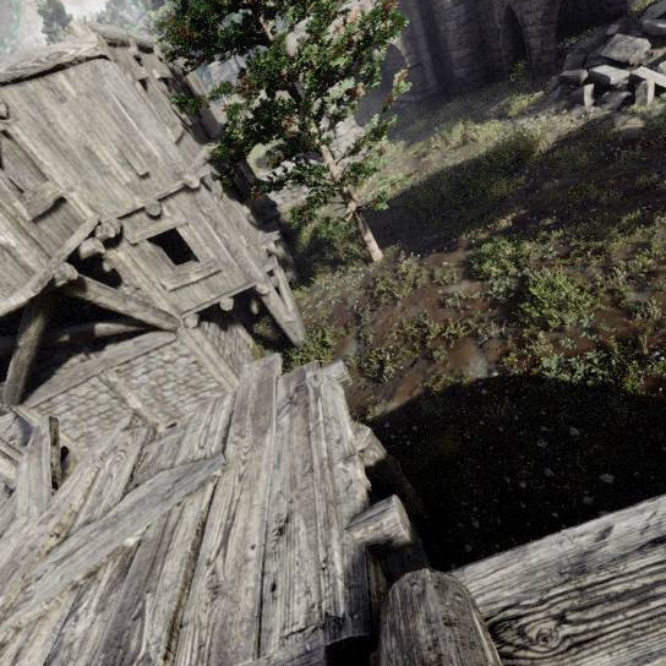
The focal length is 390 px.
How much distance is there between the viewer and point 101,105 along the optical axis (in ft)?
23.6

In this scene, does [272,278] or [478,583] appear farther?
[272,278]

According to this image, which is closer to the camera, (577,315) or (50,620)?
(50,620)

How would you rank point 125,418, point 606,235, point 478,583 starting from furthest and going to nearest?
1. point 606,235
2. point 125,418
3. point 478,583

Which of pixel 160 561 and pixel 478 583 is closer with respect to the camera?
pixel 478 583

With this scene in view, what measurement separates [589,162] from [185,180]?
9.84 metres

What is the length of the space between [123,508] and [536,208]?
10351 millimetres

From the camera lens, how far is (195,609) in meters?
2.29

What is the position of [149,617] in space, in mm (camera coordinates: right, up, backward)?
(-1047, -1622, -2311)

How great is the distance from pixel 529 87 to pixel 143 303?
1629 cm

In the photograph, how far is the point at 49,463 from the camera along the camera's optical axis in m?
4.42

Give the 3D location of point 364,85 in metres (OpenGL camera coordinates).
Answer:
(0.89, 7.12, -10.93)

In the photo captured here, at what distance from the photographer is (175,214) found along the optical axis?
8389 millimetres

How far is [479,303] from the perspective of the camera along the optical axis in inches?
345

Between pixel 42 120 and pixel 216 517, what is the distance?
328 inches

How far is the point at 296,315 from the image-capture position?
37.8 feet

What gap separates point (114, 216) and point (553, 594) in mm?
9269

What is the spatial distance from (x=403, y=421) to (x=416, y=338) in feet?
7.74

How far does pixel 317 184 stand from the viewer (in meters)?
12.0

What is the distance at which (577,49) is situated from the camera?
14396 mm

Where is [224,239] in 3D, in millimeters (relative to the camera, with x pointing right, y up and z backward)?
(-2492, 2166, -8915)

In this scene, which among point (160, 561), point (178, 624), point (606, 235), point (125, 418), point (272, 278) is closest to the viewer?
point (178, 624)

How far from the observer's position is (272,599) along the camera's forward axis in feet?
7.13
